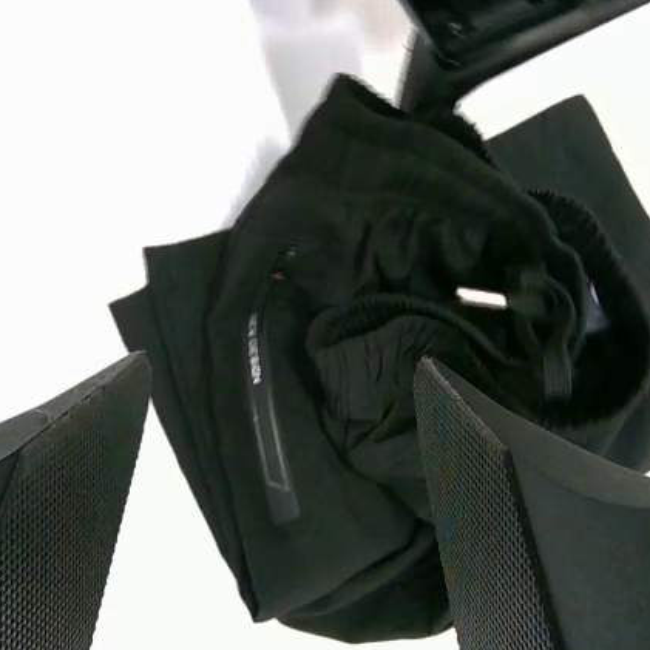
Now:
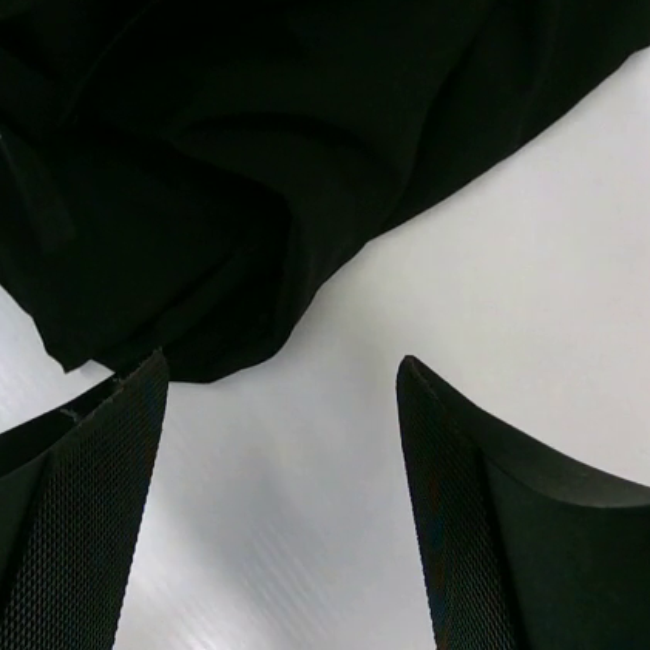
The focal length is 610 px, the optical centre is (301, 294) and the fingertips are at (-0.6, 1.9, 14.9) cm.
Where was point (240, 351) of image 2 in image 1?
[393, 621]
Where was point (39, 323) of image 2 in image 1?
[240, 579]
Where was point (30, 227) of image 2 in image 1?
[268, 504]
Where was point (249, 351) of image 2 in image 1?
[402, 624]
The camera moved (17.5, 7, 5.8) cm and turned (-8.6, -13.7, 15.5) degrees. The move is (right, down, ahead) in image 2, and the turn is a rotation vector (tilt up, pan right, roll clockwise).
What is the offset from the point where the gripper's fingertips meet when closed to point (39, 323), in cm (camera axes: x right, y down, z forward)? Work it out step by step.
Match in image 1: (240, 579)
Lens distortion: small
Without the rotation = (240, 579) rotated by (8.6, 13.7, -15.5) degrees = (448, 465)
Disparity in x = 448 - 39 = 409 px
Pixels from centre = 448 - 301 = 147 px
Depth = (focal length * move right - pixels from centre * move ahead) / disparity = (610 * 17.5 - 147 * 5.8) / 409 = (10675 - 852.6) / 409 = 9822.4 / 409 = 24.0 cm
Right of the camera = (x - centre x) * depth / focal length = (39 - 301) * 24.0 / 610 = -10.3 cm
Down from the camera = (y - centre y) * depth / focal length = (323 - 294) * 24.0 / 610 = 1.1 cm
From the fingertips = (right, down, depth) - fingertips = (-10.3, 1.1, 24.0) - (-0.6, 1.9, 14.9) = (-9.7, -0.8, 9.1) cm
Is that point where the fingertips would close? no
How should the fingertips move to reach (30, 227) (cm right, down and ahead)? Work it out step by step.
Match in image 1: (268, 504)
Lens distortion: small
Without the rotation = (268, 504) rotated by (8.6, 13.7, -15.5) degrees = (457, 392)
Disparity in x = 457 - 30 = 427 px
Pixels from centre = 457 - 301 = 156 px
Depth = (focal length * move right - pixels from centre * move ahead) / disparity = (610 * 17.5 - 156 * 5.8) / 427 = (10675 - 904.8) / 427 = 9770.2 / 427 = 22.9 cm
Right of the camera = (x - centre x) * depth / focal length = (30 - 301) * 22.9 / 610 = -10.2 cm
Down from the camera = (y - centre y) * depth / focal length = (227 - 294) * 22.9 / 610 = -2.5 cm
From the fingertips = (right, down, depth) - fingertips = (-10.2, -2.5, 22.9) - (-0.6, 1.9, 14.9) = (-9.6, -4.4, 8.0) cm
Is that point where the fingertips would close? no
